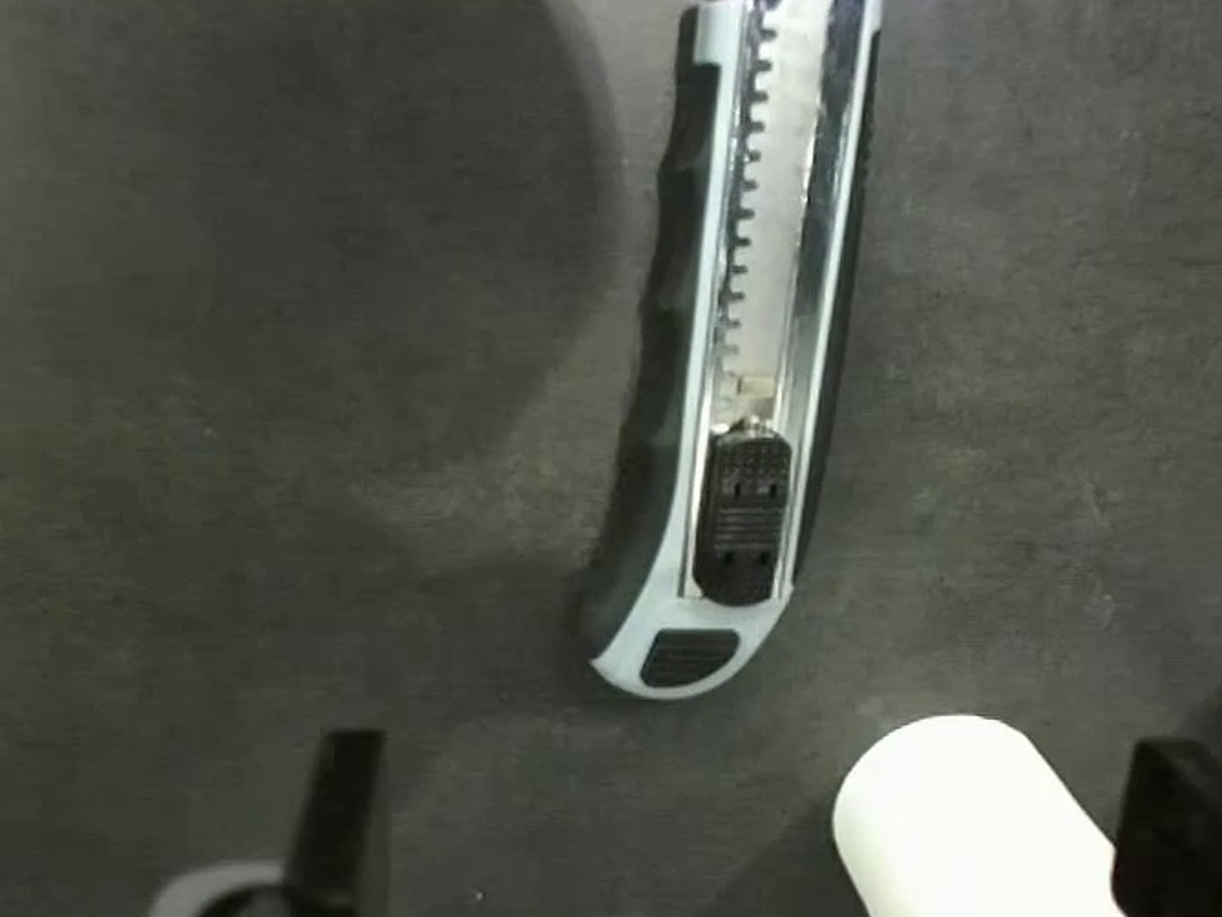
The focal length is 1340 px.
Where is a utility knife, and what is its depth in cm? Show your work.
Position in the image: (766, 156)
Edge pixels: (644, 318), (840, 352)
Span in the image = sqrt((840 - 644)^2 + (352 - 318)^2) = 199 px
Real span ≈ 3.9 cm
Depth = focal length * real span / span in the image = 1340 * 3.9 / 199 = 26.3 cm
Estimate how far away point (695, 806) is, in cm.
31.8
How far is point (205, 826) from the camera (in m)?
0.309
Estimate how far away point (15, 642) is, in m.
0.286
